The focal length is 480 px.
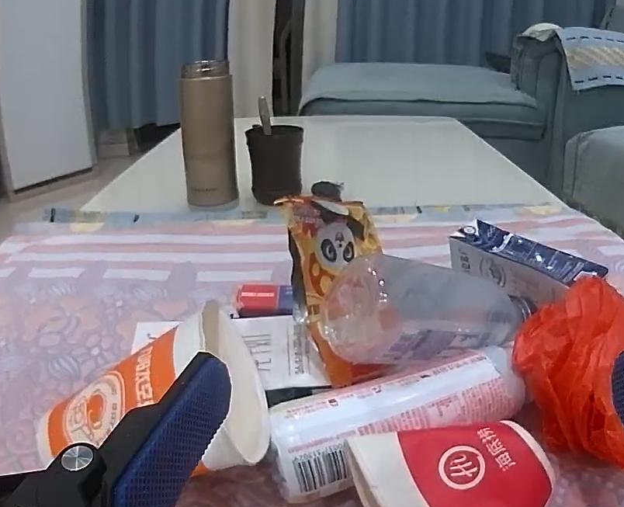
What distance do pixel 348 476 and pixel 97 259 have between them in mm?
417

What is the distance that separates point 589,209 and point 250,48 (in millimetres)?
1882

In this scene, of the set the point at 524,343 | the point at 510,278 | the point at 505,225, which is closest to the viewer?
the point at 524,343

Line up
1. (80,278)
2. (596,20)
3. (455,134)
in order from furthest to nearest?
(596,20), (455,134), (80,278)

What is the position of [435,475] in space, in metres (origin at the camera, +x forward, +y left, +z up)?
(0.189, -0.050, -0.098)

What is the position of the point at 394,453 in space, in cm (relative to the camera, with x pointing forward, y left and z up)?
(20.0, -3.3, -9.0)

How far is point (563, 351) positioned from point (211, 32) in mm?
2509

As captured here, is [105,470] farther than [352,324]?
No

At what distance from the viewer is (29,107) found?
6.960 feet

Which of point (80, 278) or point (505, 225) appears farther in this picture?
point (505, 225)

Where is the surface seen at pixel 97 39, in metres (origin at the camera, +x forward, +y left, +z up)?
(2.493, 1.370, 1.228)

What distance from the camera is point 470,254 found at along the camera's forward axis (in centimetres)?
39.5

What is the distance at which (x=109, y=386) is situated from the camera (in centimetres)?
21.3

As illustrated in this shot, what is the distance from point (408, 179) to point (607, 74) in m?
0.77

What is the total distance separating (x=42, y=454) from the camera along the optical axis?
20.6cm

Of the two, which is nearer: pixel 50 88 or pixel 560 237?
pixel 560 237

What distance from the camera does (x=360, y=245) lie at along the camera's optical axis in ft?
1.07

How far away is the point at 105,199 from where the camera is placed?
73.1 cm

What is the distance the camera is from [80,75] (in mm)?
2380

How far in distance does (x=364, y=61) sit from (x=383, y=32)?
0.602 feet

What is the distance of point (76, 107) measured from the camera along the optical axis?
7.880 feet

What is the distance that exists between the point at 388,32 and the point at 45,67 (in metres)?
1.86

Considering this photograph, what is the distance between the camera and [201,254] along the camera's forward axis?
1.734 feet
